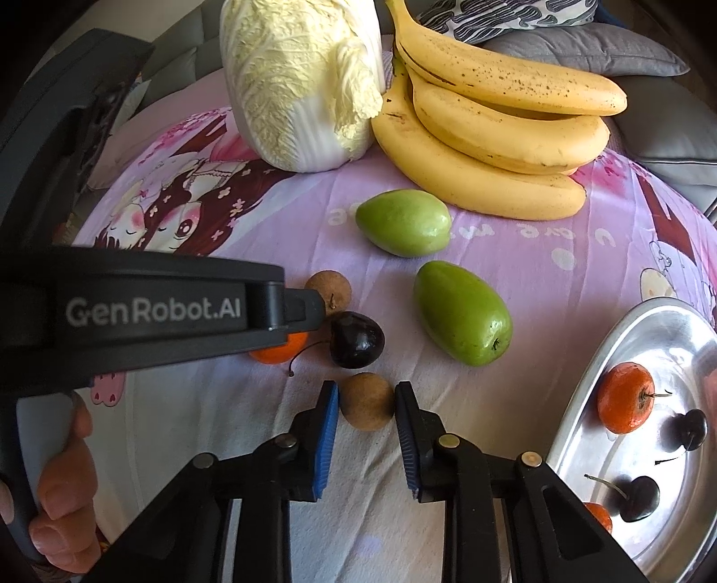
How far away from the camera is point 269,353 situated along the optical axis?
0.120 m

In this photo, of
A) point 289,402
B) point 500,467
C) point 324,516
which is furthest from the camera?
point 289,402

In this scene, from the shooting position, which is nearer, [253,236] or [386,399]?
[386,399]

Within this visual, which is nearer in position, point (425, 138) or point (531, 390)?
point (531, 390)

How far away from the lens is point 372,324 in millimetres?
131

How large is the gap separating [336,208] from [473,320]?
119mm

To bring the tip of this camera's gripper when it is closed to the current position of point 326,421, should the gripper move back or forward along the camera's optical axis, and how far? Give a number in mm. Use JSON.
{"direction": "back", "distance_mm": 38}

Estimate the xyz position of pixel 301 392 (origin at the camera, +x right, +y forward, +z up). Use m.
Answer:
(-0.032, 0.134, -0.039)

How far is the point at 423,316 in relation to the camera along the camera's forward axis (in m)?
0.126

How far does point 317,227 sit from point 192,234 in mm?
123

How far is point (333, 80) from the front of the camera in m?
0.109

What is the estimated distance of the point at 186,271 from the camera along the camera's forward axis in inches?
1.46

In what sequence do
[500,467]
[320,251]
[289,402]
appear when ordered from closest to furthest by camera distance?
[500,467], [289,402], [320,251]

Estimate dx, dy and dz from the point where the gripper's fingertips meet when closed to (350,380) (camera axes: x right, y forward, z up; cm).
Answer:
(-0.7, -0.9, 0.8)

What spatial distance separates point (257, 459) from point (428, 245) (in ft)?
0.410

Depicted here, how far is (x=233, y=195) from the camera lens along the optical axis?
20.6cm

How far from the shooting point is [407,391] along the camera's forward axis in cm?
11.0

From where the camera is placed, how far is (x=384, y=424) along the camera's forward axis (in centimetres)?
11.6

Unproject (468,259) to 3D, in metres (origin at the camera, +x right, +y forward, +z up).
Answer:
(0.061, 0.150, 0.033)

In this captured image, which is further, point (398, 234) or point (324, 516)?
point (398, 234)

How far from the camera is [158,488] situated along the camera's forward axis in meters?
0.116

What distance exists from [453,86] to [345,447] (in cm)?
21.2

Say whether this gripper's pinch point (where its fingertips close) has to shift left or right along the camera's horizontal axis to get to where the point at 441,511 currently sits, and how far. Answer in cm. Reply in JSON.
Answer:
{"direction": "right", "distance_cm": 3.5}

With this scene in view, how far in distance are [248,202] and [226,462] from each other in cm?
19.5

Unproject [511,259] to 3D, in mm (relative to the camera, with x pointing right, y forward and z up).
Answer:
(88, 145, 34)

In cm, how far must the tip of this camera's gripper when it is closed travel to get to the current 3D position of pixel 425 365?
3.2

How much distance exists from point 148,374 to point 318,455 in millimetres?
161
